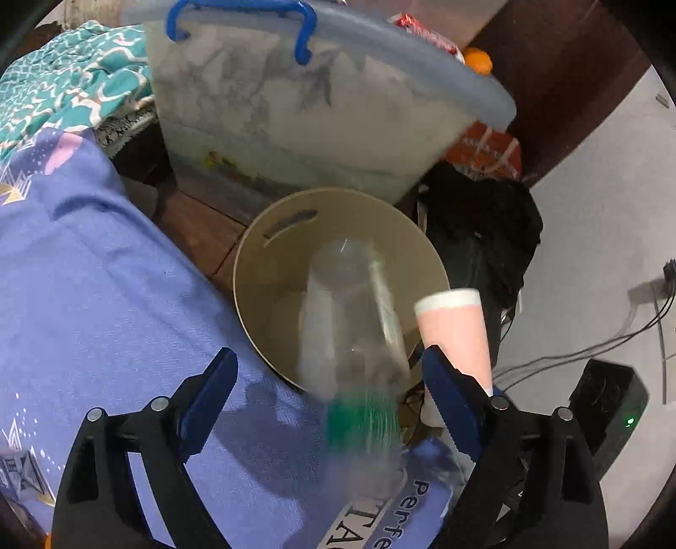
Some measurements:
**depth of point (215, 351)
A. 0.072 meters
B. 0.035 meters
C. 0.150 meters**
C.

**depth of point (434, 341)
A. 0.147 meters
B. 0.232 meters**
A.

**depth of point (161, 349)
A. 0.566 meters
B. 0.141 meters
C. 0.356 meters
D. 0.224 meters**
B.

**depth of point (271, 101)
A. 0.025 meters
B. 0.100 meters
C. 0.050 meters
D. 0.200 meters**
D.

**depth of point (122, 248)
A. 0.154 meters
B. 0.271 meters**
A.

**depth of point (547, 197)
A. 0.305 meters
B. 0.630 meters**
B.

